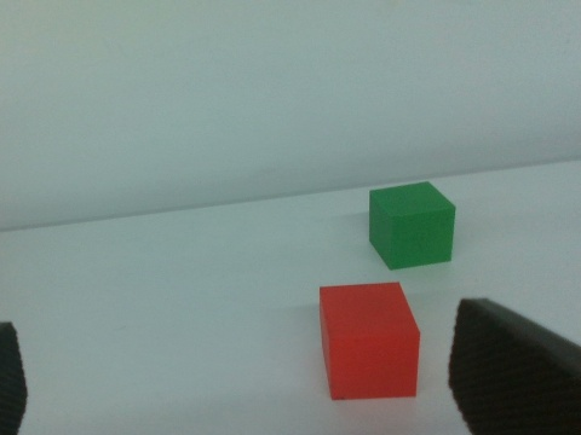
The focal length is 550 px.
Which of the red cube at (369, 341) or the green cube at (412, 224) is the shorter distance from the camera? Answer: The red cube.
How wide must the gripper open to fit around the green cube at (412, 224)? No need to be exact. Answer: About 70 mm.
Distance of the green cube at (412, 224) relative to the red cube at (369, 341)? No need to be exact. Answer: About 151 mm.
